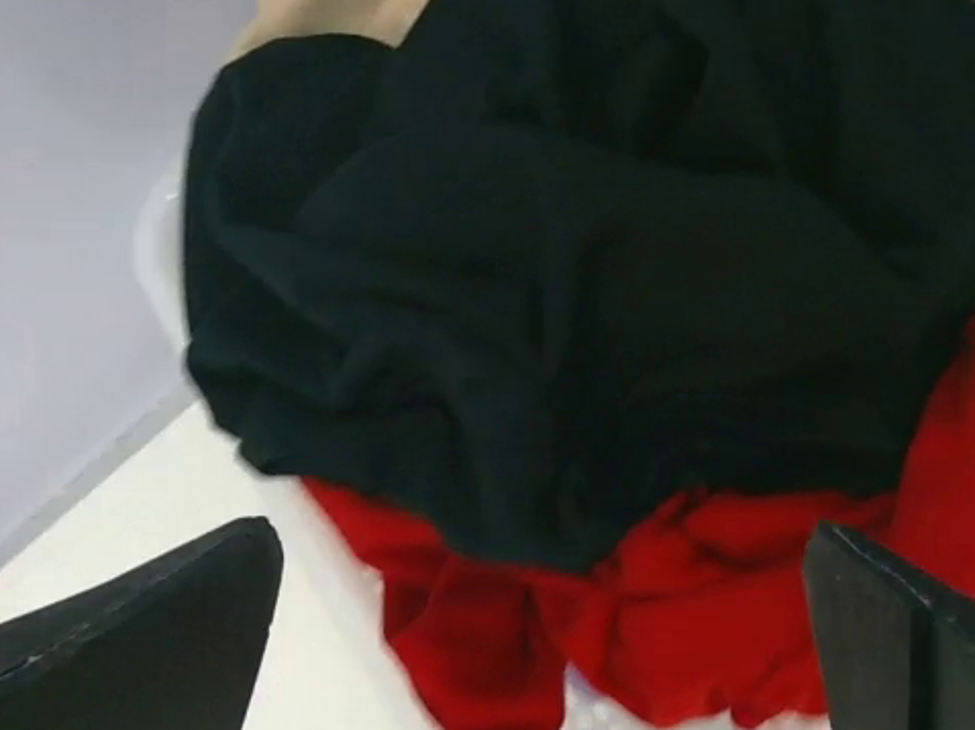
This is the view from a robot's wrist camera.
The gripper's remaining advance to be level with the black shirt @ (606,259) is 3.7 inches.
